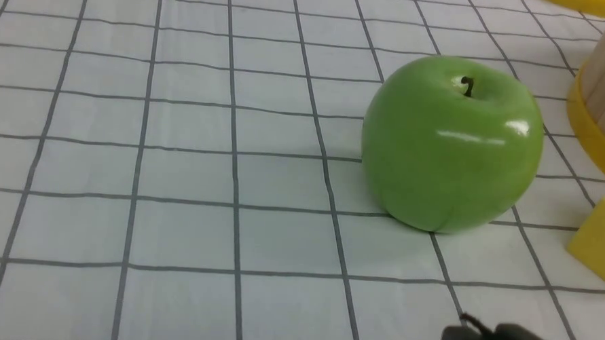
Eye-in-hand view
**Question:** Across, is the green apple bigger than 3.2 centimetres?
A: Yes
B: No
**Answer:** A

